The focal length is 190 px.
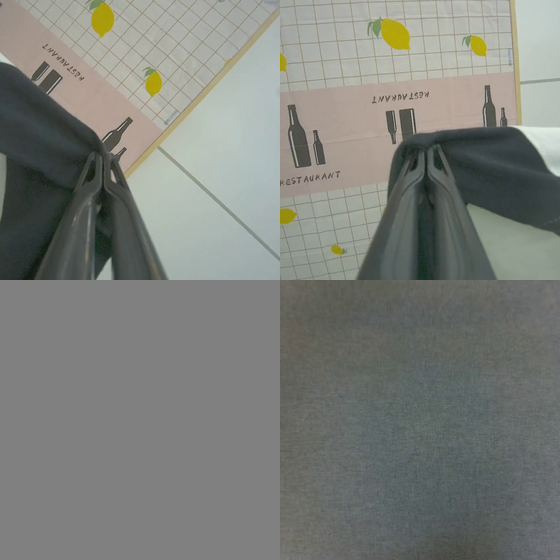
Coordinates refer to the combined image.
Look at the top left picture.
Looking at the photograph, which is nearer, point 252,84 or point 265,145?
point 252,84

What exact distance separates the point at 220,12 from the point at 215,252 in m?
0.864

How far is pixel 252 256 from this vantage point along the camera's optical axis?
892 millimetres

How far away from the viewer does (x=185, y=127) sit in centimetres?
81.7

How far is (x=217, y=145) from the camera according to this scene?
0.842 m

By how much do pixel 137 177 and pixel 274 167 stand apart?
520 mm

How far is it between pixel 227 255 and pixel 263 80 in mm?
692

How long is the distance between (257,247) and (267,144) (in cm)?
42.1

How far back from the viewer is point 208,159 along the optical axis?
844 mm

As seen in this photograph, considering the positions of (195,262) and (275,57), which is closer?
(275,57)

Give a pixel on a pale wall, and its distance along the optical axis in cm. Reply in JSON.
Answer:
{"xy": [256, 155], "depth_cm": 85.0}

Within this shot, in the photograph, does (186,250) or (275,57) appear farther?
(186,250)

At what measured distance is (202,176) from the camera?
853mm

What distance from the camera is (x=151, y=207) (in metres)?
0.844

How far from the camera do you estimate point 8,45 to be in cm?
51.1

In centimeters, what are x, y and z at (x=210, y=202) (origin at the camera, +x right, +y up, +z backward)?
(28.0, -25.6, -87.0)

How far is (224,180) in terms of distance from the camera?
85.2cm

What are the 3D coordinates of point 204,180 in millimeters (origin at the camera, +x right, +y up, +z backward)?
(250, -161, -855)
